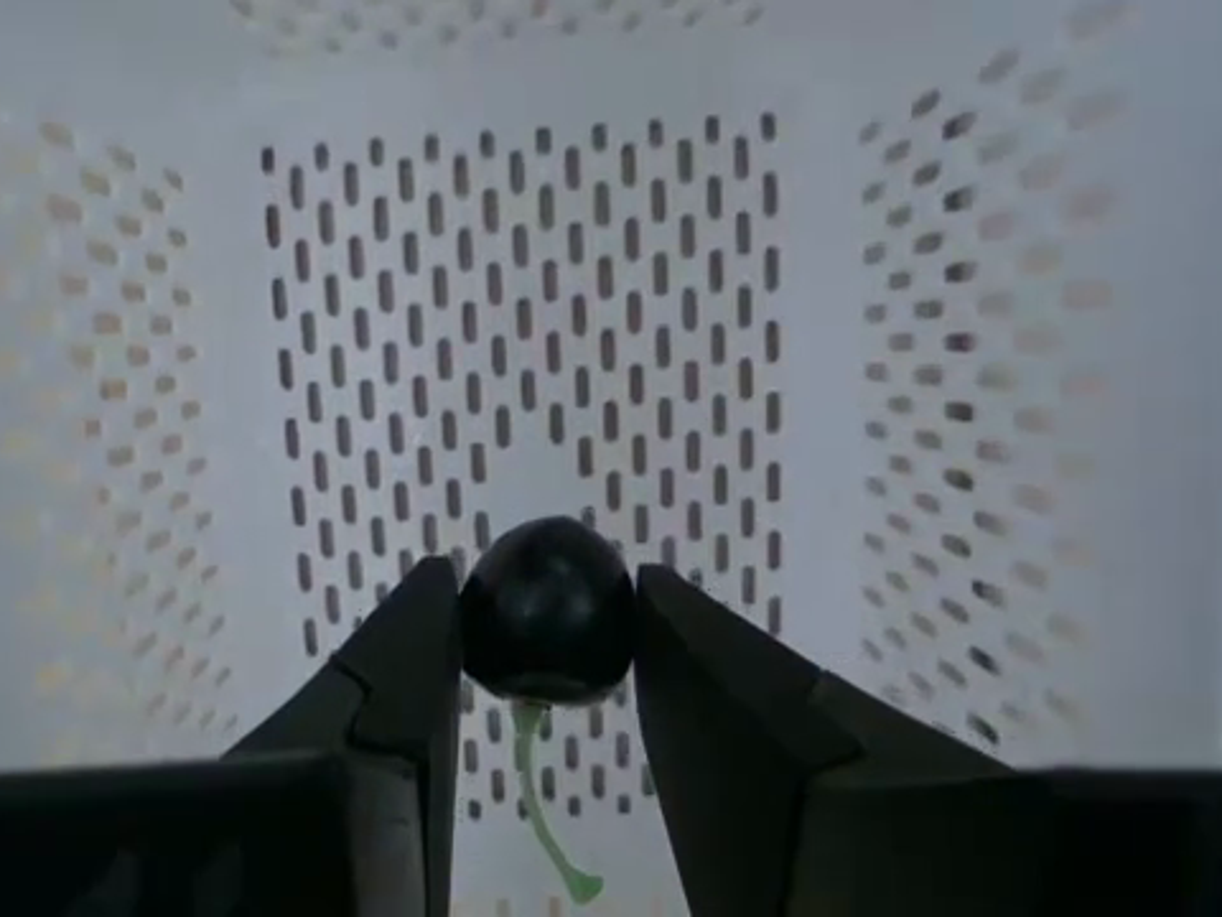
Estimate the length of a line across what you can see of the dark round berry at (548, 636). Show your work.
Actual size ≈ 2.3 cm
Edges: (548, 518), (548, 704)
Size in pixels = 704 - 518 = 186 px
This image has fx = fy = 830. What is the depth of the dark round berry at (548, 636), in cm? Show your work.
Depth = focal length * actual size / size in pixels = 830 * 2.3 / 186 = 10.3 cm
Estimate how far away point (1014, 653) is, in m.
0.163
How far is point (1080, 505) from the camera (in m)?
0.158
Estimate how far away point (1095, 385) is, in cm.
15.5
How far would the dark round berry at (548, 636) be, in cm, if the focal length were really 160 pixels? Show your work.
Depth = focal length * actual size / size in pixels = 160 * 2.3 / 186 = 2.0 cm
